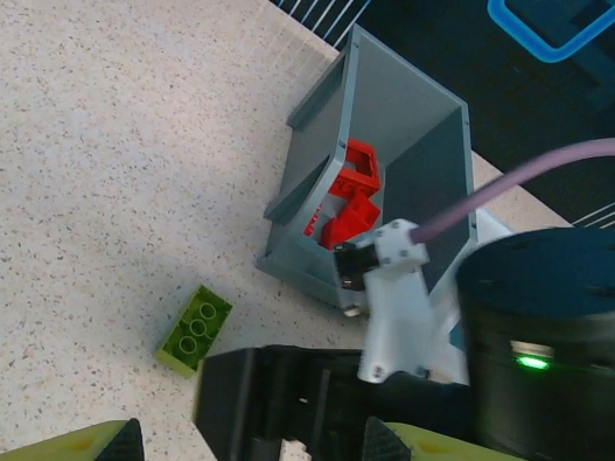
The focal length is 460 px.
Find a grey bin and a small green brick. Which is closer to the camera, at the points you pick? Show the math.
Grey bin: pixel (371, 98), depth ≈ 48.6 cm
Small green brick: pixel (193, 335), depth ≈ 33.3 cm
Comparison: 33.3 < 48.6
Closer to the camera: small green brick
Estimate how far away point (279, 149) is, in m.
0.487
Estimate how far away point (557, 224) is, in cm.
73.0
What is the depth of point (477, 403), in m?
0.147
